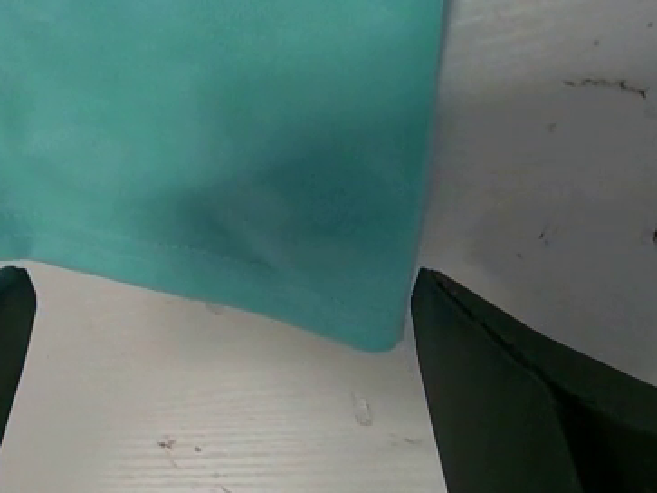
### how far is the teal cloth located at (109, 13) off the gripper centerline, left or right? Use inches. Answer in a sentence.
Lining my fingers up with the teal cloth located at (109, 13) takes a sideways move of 1.1 inches to the left.

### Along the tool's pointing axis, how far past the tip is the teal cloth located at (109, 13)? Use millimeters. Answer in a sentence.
Measured along the approach axis, the fingertips are short of the teal cloth located at (109, 13) by 58 millimeters.

